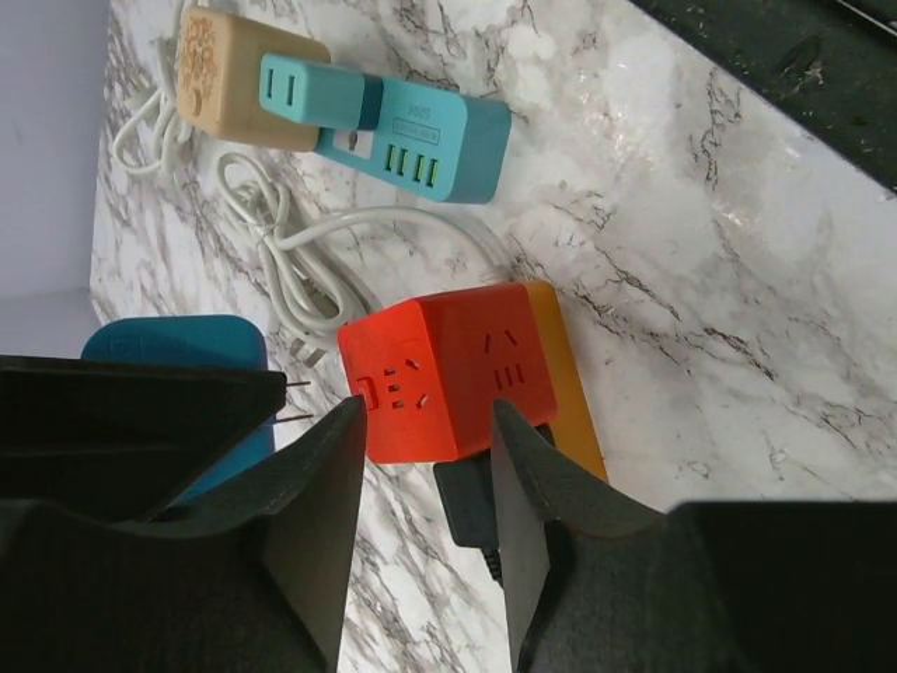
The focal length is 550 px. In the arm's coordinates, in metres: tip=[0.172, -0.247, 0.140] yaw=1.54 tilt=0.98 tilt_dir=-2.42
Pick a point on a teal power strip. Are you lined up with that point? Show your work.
Teal power strip: at (435, 143)
Spot straight below the gripper: (644, 343)
Gap right in the image ≈ -0.091 m
Gap up in the image ≈ 0.085 m
Image right, in the arm's axes = (cos(yaw), sin(yaw)) = (cos(1.54), sin(1.54)) = (0.031, 1.000)
Image up, in the arm's axes = (-sin(yaw), cos(yaw)) = (-1.000, 0.031)
Move = gap right × image right + gap up × image up = -0.091 × (0.031, 1.000) + 0.085 × (-1.000, 0.031) = (-0.088, -0.088) m
Goal = tip + move = (0.172, -0.247) + (-0.088, -0.088) = (0.084, -0.335) m
Distance to move = √((-0.088)² + (-0.088)²) = 0.124 m
Lined up (within 0.02 m)? 0.124 ≥ 0.02, so no
